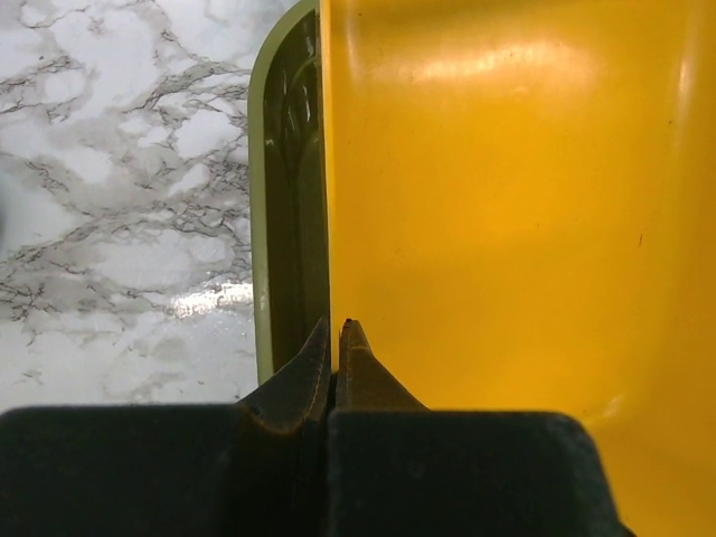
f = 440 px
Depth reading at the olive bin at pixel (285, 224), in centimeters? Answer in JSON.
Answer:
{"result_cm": 26}
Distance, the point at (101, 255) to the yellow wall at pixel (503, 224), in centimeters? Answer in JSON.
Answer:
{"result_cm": 33}
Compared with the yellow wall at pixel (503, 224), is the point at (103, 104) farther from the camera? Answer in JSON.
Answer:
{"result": true}
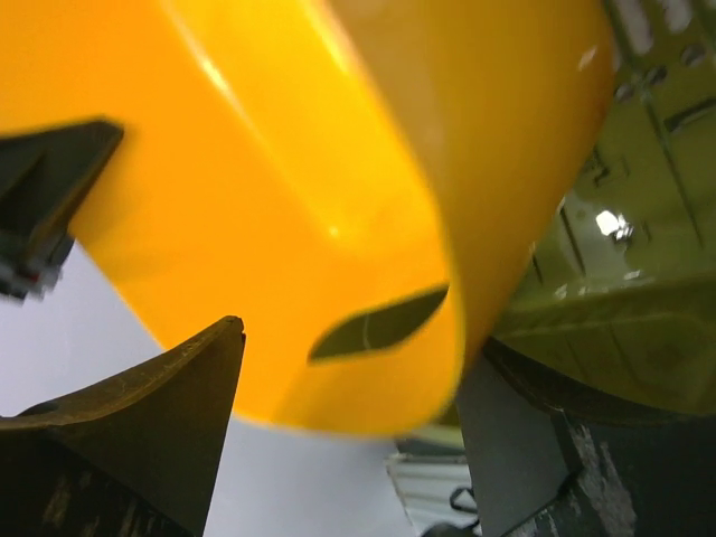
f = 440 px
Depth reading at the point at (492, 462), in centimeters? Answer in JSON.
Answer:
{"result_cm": 10}
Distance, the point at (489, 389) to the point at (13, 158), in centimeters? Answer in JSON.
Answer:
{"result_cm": 23}
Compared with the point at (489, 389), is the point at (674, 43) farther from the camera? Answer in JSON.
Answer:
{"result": true}
